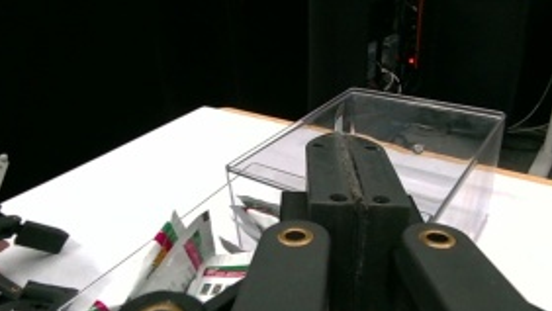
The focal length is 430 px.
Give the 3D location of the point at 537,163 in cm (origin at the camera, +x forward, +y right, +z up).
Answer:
(165.6, 106.6, -3.2)

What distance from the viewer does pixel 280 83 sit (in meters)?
1.653

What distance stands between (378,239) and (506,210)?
1.304 ft

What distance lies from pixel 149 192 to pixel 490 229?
37.5 cm

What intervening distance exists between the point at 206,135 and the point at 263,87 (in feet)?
3.585

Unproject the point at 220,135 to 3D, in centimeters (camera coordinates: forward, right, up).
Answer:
(63.5, -8.1, 2.9)

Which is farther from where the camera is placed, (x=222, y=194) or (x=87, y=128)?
(x=87, y=128)

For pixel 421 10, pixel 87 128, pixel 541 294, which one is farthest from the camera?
pixel 421 10

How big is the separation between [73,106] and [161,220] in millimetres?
1121

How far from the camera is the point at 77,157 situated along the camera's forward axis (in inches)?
58.39

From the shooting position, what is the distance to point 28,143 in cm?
134.4

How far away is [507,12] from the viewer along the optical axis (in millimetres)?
1475

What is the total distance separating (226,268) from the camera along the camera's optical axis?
0.261 metres

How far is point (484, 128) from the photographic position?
0.363 metres

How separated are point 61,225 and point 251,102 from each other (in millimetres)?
1334

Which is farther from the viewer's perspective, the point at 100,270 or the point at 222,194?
the point at 222,194

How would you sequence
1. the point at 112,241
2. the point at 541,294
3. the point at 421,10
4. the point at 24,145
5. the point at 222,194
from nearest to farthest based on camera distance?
the point at 541,294
the point at 112,241
the point at 222,194
the point at 24,145
the point at 421,10

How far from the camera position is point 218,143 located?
61.4 centimetres

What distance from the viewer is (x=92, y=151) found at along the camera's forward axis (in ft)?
5.005

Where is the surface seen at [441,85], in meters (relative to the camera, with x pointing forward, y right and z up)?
(1.909, 0.763, 0.325)

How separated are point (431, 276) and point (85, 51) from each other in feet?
5.007

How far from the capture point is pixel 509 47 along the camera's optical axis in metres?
1.496

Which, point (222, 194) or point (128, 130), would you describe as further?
point (128, 130)
